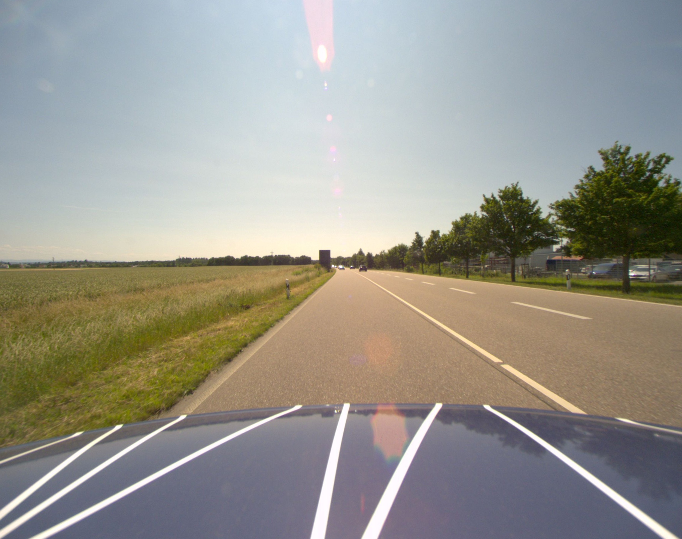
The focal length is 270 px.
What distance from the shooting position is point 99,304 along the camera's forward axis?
1213cm

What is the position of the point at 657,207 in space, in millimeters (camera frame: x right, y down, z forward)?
(14763, -2907, 12358)

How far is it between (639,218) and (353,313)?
15.5m

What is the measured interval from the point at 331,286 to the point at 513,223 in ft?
53.1

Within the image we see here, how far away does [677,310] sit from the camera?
25.5ft

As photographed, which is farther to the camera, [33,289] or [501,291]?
[33,289]

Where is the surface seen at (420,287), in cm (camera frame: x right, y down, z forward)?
(525, 120, 1788)

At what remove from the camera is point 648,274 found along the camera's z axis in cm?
2350

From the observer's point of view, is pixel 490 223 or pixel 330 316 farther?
pixel 490 223

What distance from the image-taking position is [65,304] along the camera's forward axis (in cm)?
1098

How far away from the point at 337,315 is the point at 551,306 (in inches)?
299

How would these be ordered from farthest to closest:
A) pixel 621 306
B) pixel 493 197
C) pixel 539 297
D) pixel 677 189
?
pixel 493 197
pixel 677 189
pixel 539 297
pixel 621 306

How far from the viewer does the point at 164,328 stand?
669cm

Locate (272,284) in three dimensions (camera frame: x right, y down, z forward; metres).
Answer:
(-4.34, 0.98, 17.49)

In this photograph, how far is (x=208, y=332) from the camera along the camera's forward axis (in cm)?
806

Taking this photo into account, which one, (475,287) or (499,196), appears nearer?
(475,287)

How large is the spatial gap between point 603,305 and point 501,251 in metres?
16.9

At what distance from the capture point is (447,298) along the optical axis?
475 inches

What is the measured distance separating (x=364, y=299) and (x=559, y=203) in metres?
13.4

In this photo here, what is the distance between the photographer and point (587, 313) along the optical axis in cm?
799

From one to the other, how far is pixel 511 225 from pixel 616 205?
10662mm

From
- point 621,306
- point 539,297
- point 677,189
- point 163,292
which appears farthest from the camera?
point 163,292

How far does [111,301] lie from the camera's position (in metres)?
12.3
